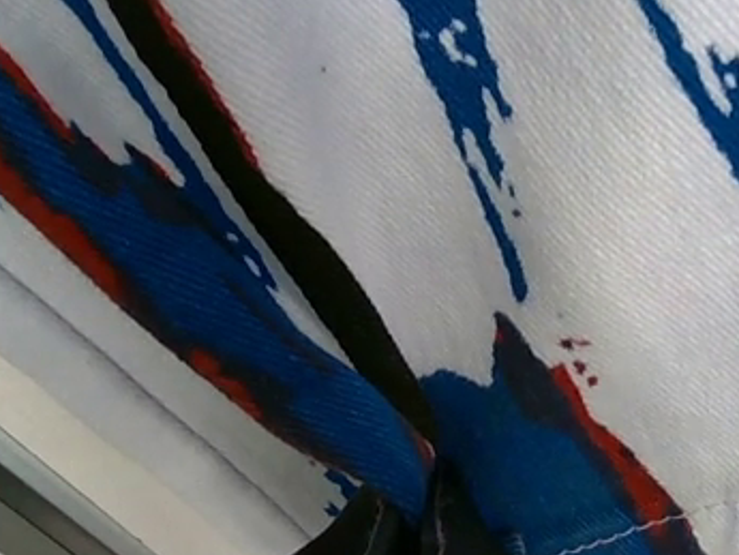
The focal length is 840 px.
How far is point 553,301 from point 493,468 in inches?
1.27

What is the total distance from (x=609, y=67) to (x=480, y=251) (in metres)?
0.03

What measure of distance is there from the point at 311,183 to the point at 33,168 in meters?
0.04

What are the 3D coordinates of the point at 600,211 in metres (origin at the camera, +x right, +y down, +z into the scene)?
(0.031, -0.009, 0.112)

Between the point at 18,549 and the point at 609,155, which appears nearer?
the point at 609,155

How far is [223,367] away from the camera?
0.13m

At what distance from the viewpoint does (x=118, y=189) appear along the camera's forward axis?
0.12 meters

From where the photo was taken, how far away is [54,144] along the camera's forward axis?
12.0cm

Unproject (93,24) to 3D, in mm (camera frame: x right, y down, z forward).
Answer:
(-34, -31, 111)

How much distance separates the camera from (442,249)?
12.1cm

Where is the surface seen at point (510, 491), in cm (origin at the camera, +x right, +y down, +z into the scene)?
(2.3, 3.5, 13.5)

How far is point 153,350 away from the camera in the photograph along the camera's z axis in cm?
13.7

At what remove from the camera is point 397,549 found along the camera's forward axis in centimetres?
9.5

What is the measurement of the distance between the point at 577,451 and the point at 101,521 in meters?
0.09

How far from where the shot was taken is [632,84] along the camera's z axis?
104 mm

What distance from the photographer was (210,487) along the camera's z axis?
0.15 m

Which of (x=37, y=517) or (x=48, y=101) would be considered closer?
(x=48, y=101)

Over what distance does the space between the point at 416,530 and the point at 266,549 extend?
0.06 metres

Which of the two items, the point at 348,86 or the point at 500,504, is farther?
the point at 500,504

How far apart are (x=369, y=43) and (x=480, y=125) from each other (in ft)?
0.06

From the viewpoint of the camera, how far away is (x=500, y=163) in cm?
11.2

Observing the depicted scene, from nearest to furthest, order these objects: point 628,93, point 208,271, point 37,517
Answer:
point 628,93
point 208,271
point 37,517

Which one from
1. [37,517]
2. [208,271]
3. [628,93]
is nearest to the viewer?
[628,93]
